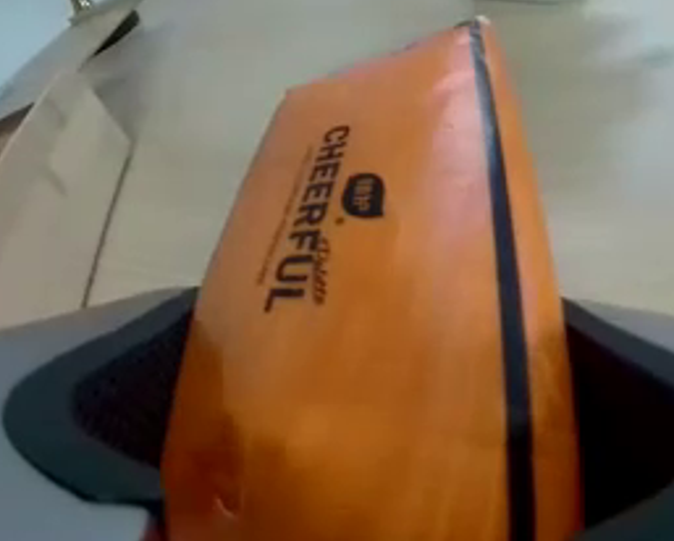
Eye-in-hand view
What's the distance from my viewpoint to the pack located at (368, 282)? Approximately 9.8cm.
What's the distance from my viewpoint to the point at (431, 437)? Approximately 8.2cm.
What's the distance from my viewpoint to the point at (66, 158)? Approximately 23.2cm.
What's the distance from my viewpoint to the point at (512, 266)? Approximately 8.6cm.
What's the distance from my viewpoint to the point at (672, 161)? Approximately 14.1cm.
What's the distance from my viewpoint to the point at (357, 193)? Approximately 10.6cm.
